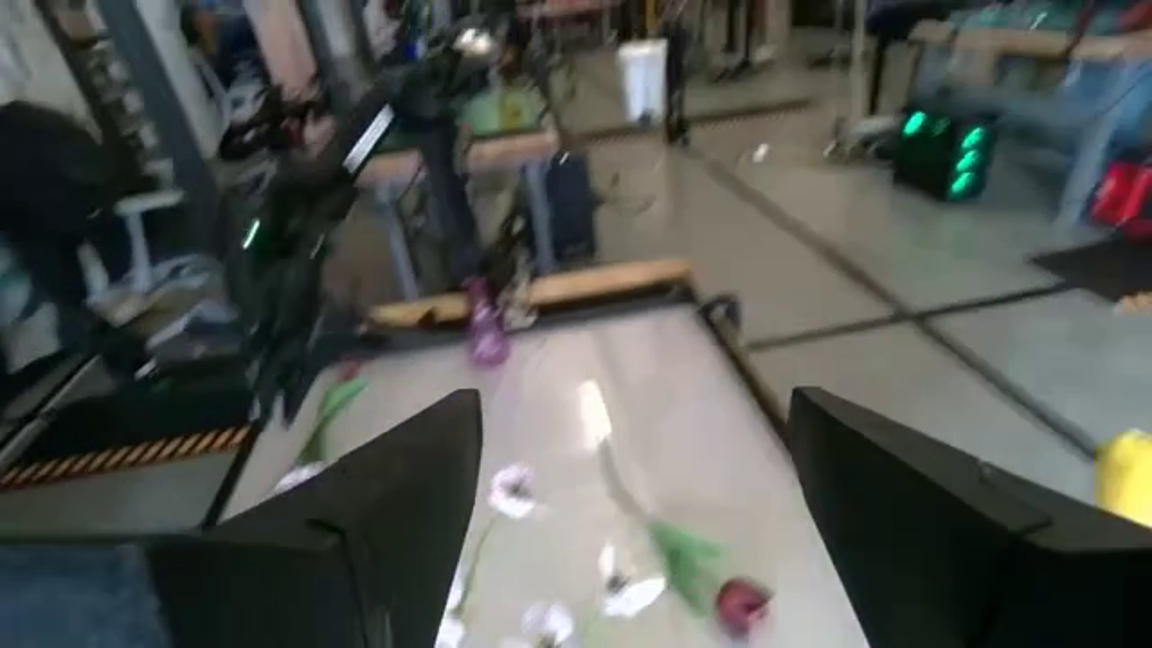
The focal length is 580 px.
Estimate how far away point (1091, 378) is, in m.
1.937
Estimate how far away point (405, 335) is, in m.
1.014
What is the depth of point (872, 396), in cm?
199.1
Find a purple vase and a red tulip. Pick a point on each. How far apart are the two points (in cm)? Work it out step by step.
Purple vase: pixel (490, 344), depth ≈ 94.6 cm
Red tulip: pixel (742, 596), depth ≈ 53.9 cm
Gap across the image ≈ 36.5 cm
Depth gap = 94.6 - 53.9 = 40.7 cm
Distance = sqrt(gap across the image^2 + depth gap^2) = sqrt(36.5^2 + 40.7^2) = 54.7 cm
